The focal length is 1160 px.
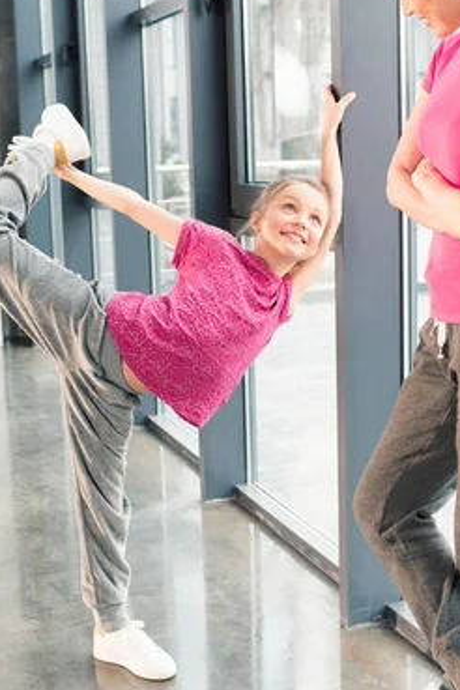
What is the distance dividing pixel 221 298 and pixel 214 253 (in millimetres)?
105

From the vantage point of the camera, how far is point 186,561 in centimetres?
321

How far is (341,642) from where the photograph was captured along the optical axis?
2649mm

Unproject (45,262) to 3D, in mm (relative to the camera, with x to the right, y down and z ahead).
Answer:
(-385, -172, 2426)

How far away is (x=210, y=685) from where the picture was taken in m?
2.48

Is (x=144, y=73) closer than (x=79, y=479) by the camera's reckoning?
No

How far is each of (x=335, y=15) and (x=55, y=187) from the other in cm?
405

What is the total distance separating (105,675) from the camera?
2.55m

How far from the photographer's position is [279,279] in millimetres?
2437

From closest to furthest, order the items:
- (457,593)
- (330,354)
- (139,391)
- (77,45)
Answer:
(457,593)
(139,391)
(330,354)
(77,45)

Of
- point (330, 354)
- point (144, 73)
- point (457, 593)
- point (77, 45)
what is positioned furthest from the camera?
point (77, 45)

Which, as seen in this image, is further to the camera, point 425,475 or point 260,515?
point 260,515

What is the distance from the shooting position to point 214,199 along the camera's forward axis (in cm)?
349

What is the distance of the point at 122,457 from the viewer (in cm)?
253

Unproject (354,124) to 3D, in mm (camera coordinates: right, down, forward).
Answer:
(270, -480, 2507)

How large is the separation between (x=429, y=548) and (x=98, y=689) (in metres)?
0.88

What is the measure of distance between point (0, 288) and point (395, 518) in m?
0.96

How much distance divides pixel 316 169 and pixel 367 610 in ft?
3.83

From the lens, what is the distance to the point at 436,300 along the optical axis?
6.27ft

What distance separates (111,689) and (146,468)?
65.2 inches

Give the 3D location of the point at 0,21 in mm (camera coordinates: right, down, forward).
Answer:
(-1261, -1782, 6382)

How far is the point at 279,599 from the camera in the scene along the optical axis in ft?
9.55

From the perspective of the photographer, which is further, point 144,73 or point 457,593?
point 144,73
